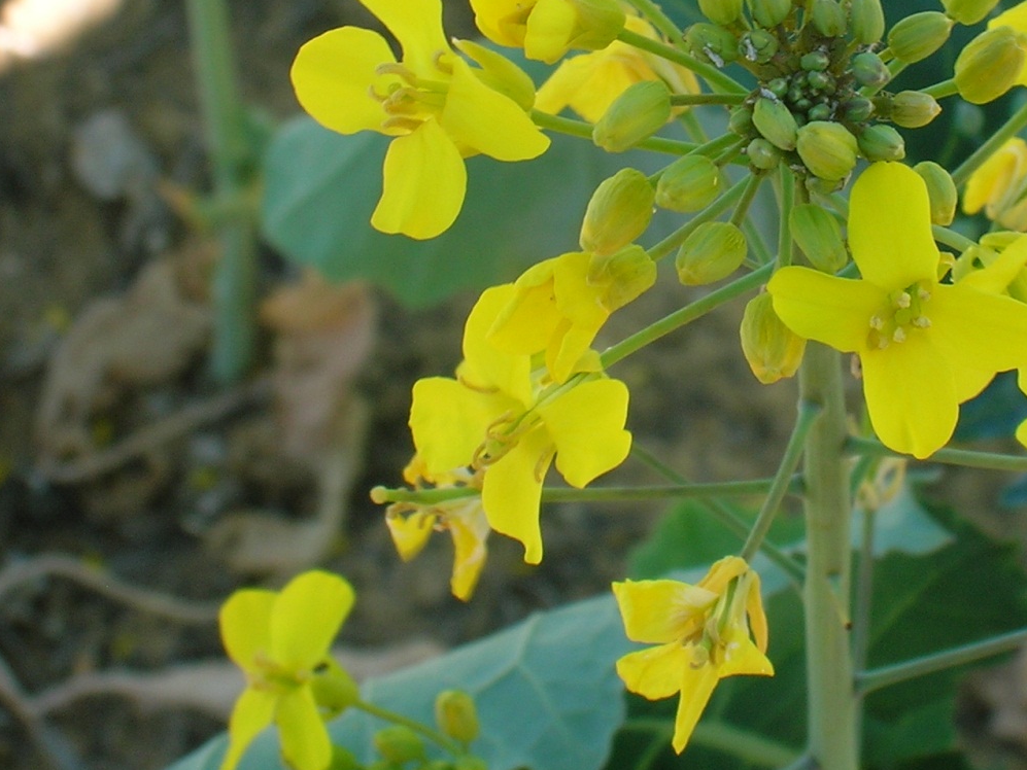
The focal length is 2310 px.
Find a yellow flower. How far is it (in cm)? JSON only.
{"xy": [905, 315], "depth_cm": 16.5}
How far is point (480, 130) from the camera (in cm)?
17.2
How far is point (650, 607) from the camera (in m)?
0.177
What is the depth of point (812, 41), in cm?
18.0
